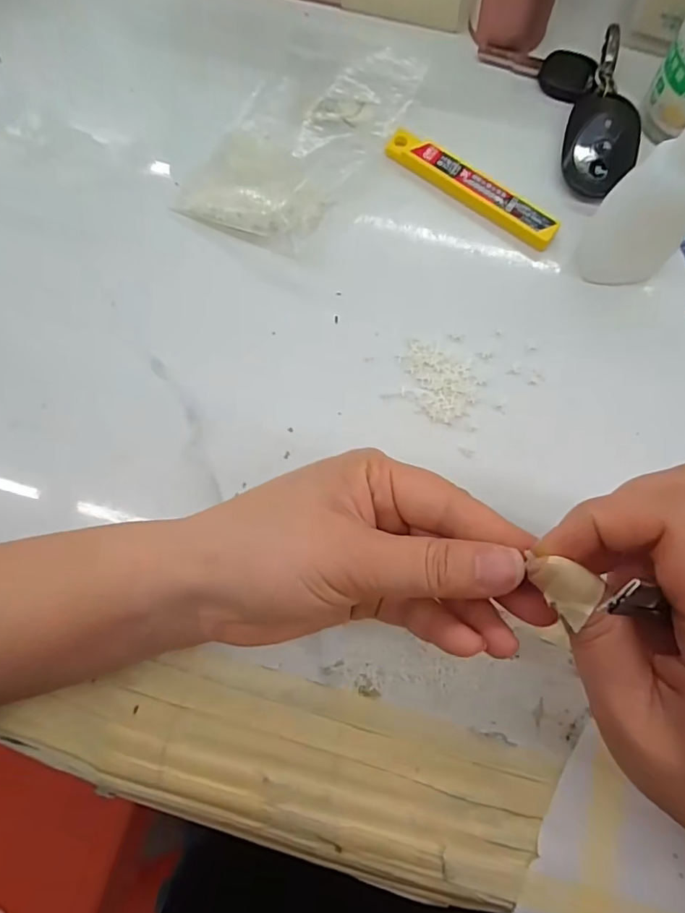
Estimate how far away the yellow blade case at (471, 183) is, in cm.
26.7
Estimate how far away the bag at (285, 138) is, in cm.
26.6
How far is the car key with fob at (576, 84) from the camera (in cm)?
27.2
